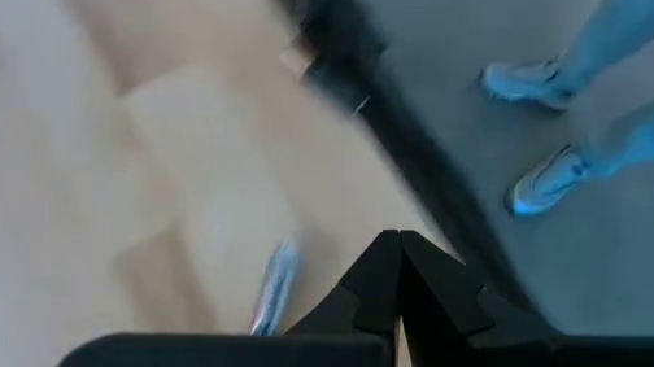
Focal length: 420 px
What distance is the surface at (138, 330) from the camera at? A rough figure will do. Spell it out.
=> Seven inches
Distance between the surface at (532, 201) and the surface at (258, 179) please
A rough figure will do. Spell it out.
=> Thirty-seven inches
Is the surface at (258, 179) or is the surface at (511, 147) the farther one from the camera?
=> The surface at (511, 147)
